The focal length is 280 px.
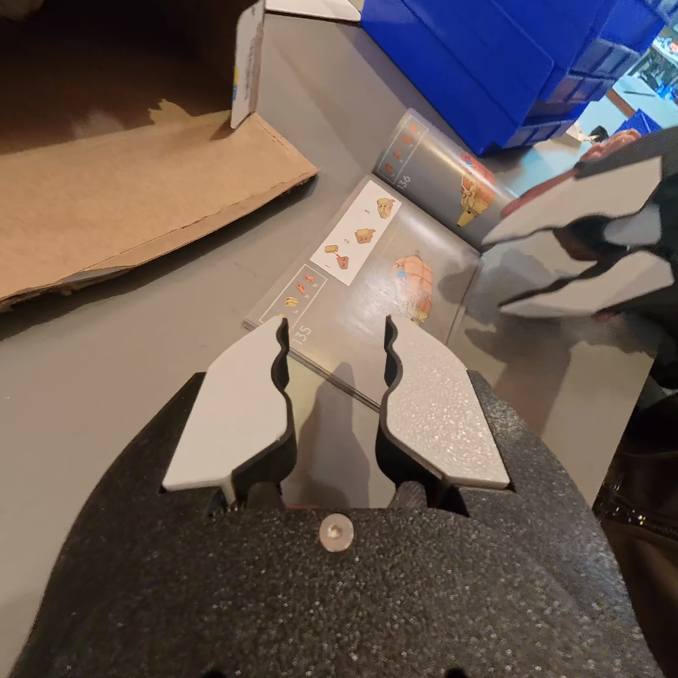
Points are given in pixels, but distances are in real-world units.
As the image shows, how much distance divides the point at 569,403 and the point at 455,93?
1.231ft

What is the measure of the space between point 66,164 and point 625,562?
444 mm

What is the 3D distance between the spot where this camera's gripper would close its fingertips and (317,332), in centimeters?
3.5

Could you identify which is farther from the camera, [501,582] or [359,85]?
[359,85]

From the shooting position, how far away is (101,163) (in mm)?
169

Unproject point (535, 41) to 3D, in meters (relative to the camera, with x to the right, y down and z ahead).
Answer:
(0.190, -0.287, 0.275)

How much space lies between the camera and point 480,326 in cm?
23.5

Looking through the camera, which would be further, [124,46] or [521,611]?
[124,46]

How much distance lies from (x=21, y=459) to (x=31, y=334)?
0.172ft

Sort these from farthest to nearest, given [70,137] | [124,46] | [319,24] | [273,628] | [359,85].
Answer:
[319,24] > [359,85] > [124,46] > [70,137] > [273,628]

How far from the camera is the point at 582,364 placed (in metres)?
0.27

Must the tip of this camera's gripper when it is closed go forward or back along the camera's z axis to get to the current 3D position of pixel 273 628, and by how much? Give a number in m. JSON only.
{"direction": "back", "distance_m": 0.104}

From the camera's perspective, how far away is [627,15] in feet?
0.86

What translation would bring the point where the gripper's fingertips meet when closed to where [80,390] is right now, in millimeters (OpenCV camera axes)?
(-112, 32, -20)

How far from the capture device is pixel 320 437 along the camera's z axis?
0.500ft

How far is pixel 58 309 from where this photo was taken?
0.13 meters

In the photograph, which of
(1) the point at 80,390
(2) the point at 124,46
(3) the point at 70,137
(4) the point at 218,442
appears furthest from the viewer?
(2) the point at 124,46

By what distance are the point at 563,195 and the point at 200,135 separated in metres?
0.25

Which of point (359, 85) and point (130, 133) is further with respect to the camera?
point (359, 85)

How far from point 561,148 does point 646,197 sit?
47.9 centimetres

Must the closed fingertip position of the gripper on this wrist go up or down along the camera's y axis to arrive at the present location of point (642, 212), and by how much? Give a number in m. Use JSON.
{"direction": "up", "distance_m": 0.071}

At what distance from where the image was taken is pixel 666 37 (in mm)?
4016

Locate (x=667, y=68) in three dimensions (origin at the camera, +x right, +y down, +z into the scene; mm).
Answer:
(4399, -3615, 3805)

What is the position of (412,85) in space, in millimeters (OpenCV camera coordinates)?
(99, -341, 383)

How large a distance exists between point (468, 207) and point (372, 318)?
139 mm

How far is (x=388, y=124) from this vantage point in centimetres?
31.7

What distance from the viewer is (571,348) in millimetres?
269
